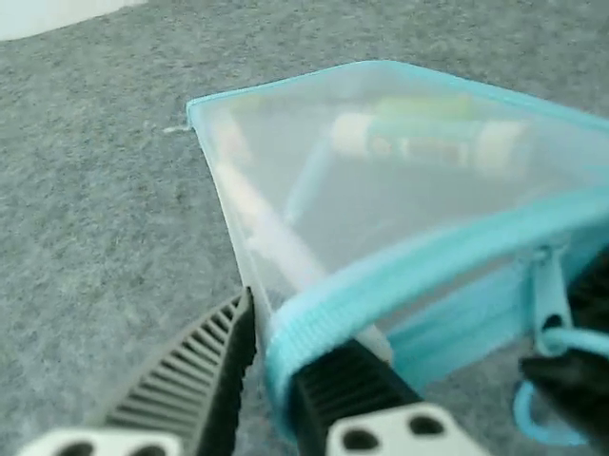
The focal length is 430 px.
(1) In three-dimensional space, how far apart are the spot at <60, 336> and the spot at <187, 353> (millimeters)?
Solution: 128
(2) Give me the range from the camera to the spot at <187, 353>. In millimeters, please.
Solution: 95
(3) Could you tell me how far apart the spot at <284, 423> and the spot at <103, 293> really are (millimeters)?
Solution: 136
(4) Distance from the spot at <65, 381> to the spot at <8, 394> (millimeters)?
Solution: 26
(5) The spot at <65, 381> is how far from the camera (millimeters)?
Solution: 181
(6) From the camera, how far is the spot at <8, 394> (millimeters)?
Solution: 181
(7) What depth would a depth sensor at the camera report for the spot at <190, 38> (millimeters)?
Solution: 320
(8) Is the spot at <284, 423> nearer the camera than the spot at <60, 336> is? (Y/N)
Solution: Y.
